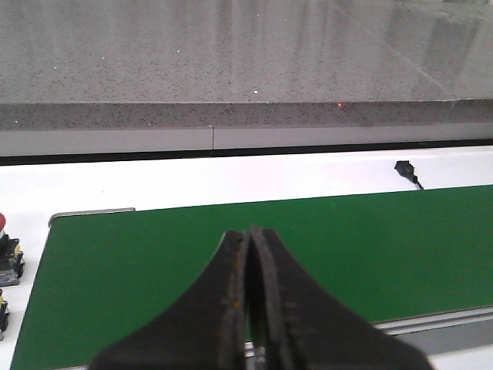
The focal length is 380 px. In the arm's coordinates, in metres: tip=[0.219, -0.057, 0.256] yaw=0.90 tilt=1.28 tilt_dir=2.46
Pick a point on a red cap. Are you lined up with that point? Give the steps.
Red cap: at (1, 223)
Where the gripper would land, going straight down: below the picture
Error right in the picture ~ -0.212 m
Error up in the picture ~ 0.179 m
Picture right, in the arm's axes = (cos(yaw), sin(yaw)) = (cos(0.90), sin(0.90)) = (0.622, 0.783)
Picture up, in the arm's axes = (-sin(yaw), cos(yaw)) = (-0.783, 0.622)
Move = error right * picture right + error up * picture up = -0.212 * (0.622, 0.783) + 0.179 * (-0.783, 0.622) = (-0.272, -0.055) m
Goal = tip + move = (0.219, -0.057) + (-0.272, -0.055) = (-0.053, -0.112) m
Distance to move = sqrt((-0.272)**2 + (-0.055)**2) = 0.278 m
Lined up (within 0.02 m)? 0.278 >= 0.02, so no
